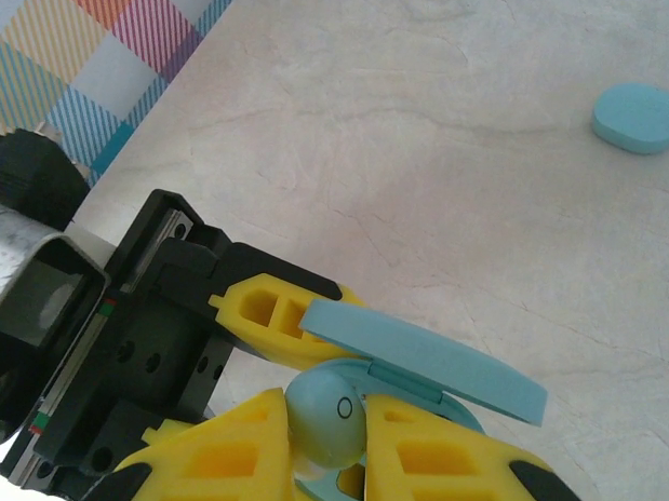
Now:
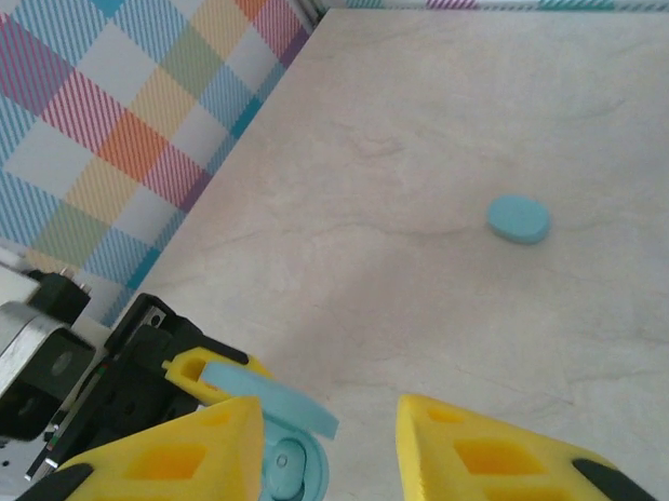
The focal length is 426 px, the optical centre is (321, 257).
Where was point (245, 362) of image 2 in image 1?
[338, 297]
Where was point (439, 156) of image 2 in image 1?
[524, 25]
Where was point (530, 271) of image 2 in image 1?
[641, 192]
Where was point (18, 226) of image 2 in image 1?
out of view
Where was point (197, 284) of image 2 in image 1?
[180, 171]
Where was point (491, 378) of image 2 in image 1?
[569, 324]
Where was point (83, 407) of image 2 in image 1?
moved
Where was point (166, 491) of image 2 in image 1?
on the gripper
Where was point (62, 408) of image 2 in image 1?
moved
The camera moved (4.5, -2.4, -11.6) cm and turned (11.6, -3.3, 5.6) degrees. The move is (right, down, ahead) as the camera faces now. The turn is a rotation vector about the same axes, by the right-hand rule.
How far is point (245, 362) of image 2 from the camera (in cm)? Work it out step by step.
In image 1: (338, 297)
Lens distortion: small
With the camera's turn undone = (338, 297) rotated by (-11.6, 3.3, -5.6) degrees = (372, 384)
Parallax in x = 372 − 245 = 127 px
Pixels from centre = 372 − 321 = 51 px
Depth = (focal length × move right − pixels from centre × move ahead) / parallax = (426 × 4.5 − 51 × (-11.6)) / 127 = (1917 − (-591.6)) / 127 = 2508.6 / 127 = 19.8 cm
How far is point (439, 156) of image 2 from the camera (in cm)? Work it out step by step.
In image 1: (524, 25)
Lens distortion: small
With the camera's turn undone = (524, 25) rotated by (-11.6, 3.3, -5.6) degrees = (517, 104)
Parallax in x = 517 − 439 = 78 px
Pixels from centre = 517 − 321 = 196 px
Depth = (focal length × move right − pixels from centre × move ahead) / parallax = (426 × 4.5 − 196 × (-11.6)) / 78 = (1917 − (-2273.6)) / 78 = 4190.6 / 78 = 53.7 cm
